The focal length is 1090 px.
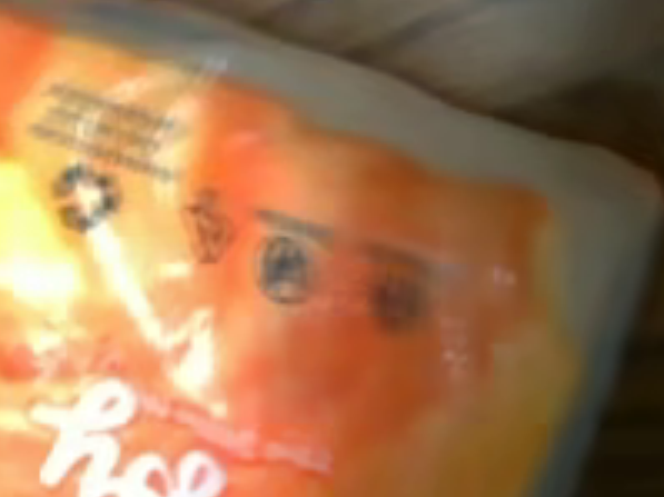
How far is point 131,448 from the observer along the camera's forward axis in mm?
84

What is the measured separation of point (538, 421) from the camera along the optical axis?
0.08 m

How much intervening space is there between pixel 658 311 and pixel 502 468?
22 mm

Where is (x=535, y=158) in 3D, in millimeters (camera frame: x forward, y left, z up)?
(84, -15, 7)

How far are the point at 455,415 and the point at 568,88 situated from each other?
0.098 ft

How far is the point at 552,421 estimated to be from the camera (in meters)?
0.08

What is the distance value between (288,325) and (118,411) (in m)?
0.02

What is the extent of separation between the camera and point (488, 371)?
0.08m

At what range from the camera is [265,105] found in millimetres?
80

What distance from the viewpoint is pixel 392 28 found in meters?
0.10

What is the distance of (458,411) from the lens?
0.08 meters

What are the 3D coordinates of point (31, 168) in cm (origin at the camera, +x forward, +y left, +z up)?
(8.7, 2.4, 0.6)

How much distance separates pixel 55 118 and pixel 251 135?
17 millimetres

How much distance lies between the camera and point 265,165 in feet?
0.26

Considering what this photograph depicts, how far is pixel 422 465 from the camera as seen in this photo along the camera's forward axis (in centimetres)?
7.7

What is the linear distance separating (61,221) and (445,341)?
0.03 meters

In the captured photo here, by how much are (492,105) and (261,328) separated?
0.03m

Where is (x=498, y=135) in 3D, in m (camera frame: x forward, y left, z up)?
(0.086, -0.013, 0.009)
